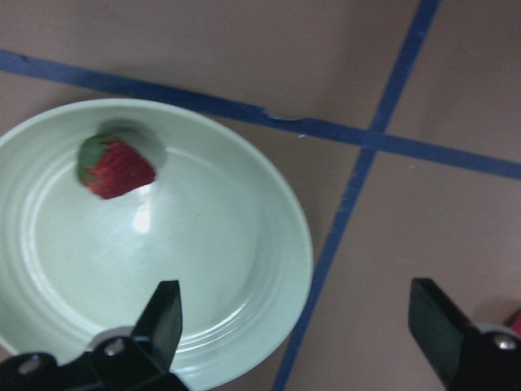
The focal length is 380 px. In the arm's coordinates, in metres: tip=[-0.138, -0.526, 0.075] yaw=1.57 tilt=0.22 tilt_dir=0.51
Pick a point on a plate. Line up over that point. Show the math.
Plate: at (217, 226)
Going straight down, the gripper lands at: (277, 220)
Gap right in the picture ~ -0.035 m
Gap up in the picture ~ -0.007 m
Picture right, in the arm's axes = (cos(yaw), sin(yaw)) = (cos(1.57), sin(1.57)) = (0.001, 1.000)
Picture up, in the arm's axes = (-sin(yaw), cos(yaw)) = (-1.000, 0.001)
Move = gap right * picture right + gap up * picture up = -0.035 * (0.001, 1.000) + (-0.007) * (-1.000, 0.001) = (0.007, -0.035) m
New position = tip + move = (-0.138, -0.526) + (0.007, -0.035) = (-0.131, -0.561) m
Length of the move = sqrt(0.007**2 + (-0.035)**2) = 0.036 m
Lined up to begin with (within 0.02 m)? 0.036 >= 0.02, so no
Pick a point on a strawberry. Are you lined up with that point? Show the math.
Strawberry: at (111, 169)
Going straight down, the gripper lands at: (277, 220)
Gap right in the picture ~ -0.084 m
Gap up in the picture ~ 0.037 m
Picture right, in the arm's axes = (cos(yaw), sin(yaw)) = (cos(1.57), sin(1.57)) = (0.001, 1.000)
Picture up, in the arm's axes = (-sin(yaw), cos(yaw)) = (-1.000, 0.001)
Move = gap right * picture right + gap up * picture up = -0.084 * (0.001, 1.000) + 0.037 * (-1.000, 0.001) = (-0.037, -0.084) m
New position = tip + move = (-0.138, -0.526) + (-0.037, -0.084) = (-0.175, -0.610) m
Length of the move = sqrt((-0.037)**2 + (-0.084)**2) = 0.092 m
Lined up (within 0.02 m)? 0.092 >= 0.02, so no
